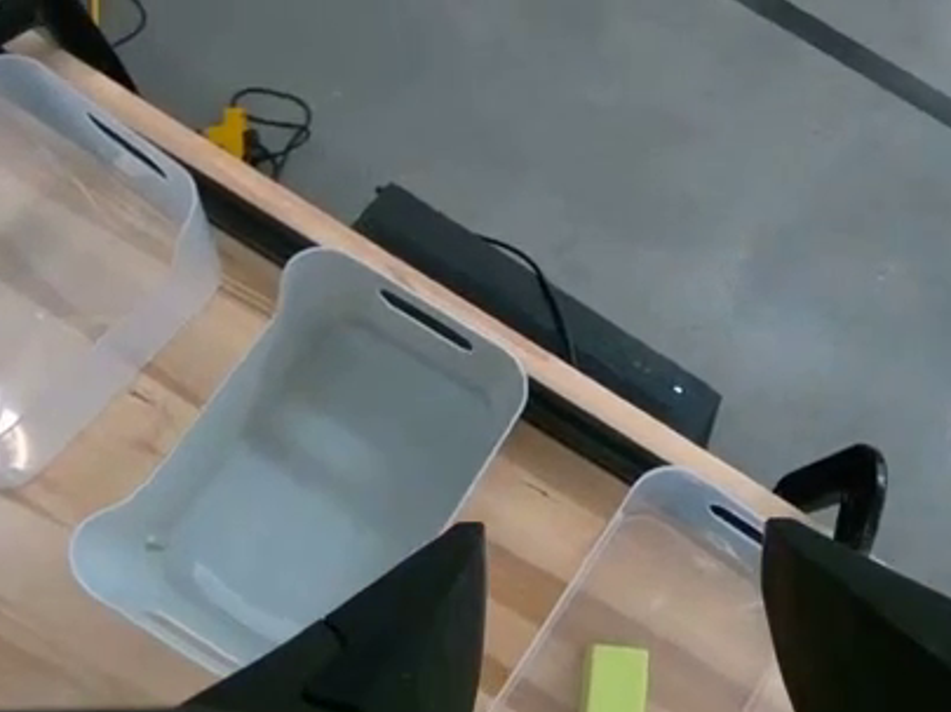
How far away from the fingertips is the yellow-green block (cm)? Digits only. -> 30.4
